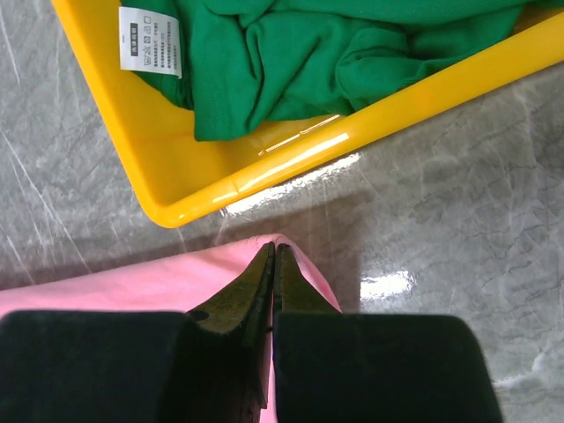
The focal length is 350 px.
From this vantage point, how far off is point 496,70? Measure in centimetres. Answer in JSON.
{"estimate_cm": 10}
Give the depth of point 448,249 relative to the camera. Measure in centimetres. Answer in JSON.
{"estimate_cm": 18}
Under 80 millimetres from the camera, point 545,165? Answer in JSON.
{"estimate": false}
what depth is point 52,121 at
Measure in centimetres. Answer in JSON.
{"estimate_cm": 30}
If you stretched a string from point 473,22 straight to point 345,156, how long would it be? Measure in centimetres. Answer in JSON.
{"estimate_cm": 8}
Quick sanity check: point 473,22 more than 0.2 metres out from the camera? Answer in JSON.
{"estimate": false}
